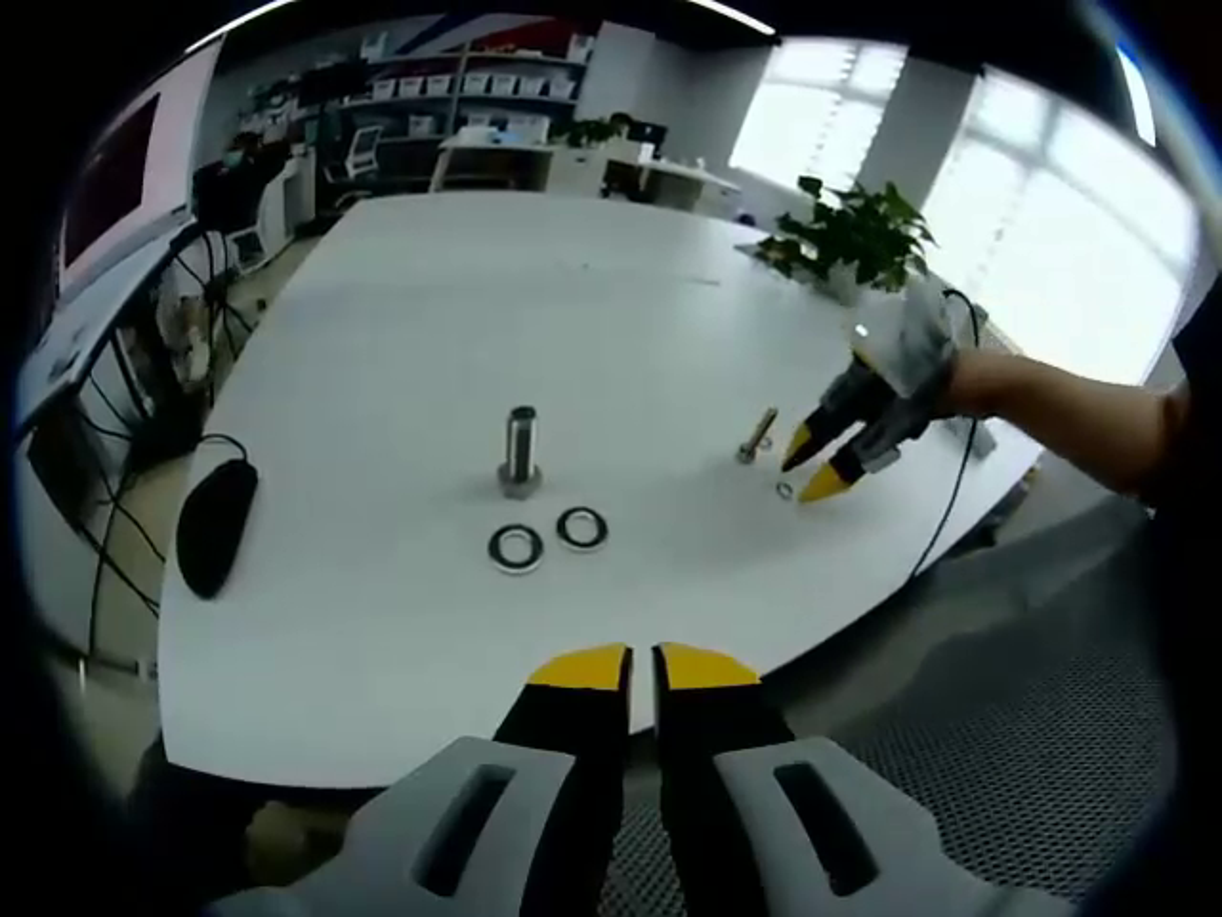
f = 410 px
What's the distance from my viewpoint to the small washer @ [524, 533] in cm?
About 26.5 cm.
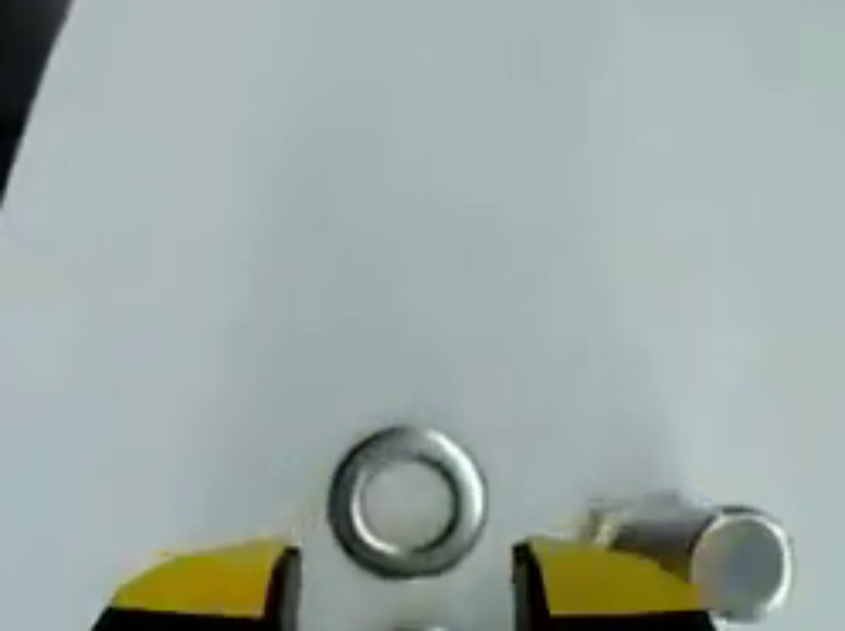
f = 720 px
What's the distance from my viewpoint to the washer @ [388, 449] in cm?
About 16.5 cm.
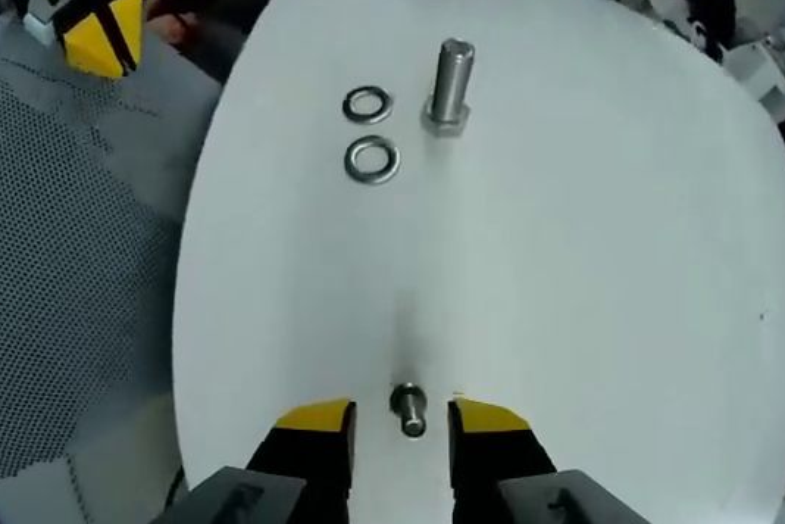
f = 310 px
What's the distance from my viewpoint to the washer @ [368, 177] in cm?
About 19.4 cm.
